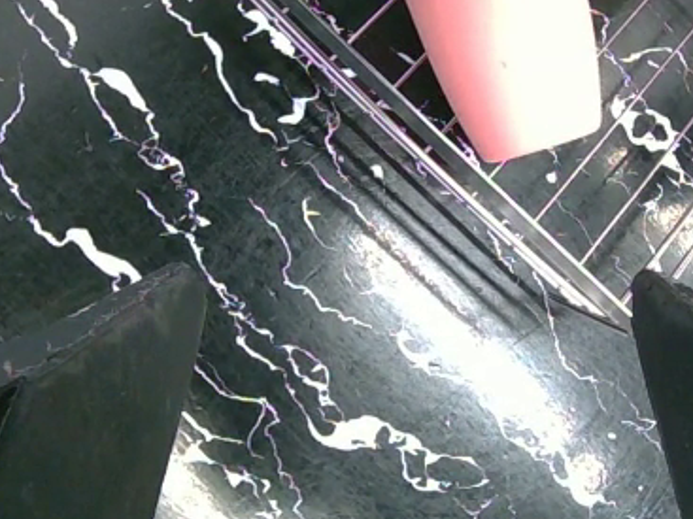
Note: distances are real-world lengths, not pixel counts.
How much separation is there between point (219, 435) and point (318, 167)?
127 millimetres

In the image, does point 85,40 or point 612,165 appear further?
point 612,165

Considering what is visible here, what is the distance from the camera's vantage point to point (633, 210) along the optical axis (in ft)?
1.222

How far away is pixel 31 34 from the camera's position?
0.334 m

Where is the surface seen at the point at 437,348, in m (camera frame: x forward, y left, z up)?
(0.353, -0.044, -0.042)

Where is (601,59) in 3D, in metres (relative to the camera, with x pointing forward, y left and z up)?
(0.375, -0.136, 0.107)

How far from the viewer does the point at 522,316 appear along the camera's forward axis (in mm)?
360

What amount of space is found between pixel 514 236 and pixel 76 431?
278 millimetres

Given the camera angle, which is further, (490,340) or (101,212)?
(490,340)

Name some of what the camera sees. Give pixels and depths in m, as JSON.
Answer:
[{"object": "tumbler", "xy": [512, 16], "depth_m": 0.264}]

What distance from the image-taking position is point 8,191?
33.0 cm

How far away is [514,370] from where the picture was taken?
0.358 m

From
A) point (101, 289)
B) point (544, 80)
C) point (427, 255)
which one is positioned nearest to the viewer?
point (544, 80)

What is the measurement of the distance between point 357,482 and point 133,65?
215 millimetres

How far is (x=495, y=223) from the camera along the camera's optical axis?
346 mm

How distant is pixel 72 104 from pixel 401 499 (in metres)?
0.231

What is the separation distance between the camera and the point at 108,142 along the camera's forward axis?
1.104 ft

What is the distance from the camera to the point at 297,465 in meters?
0.341
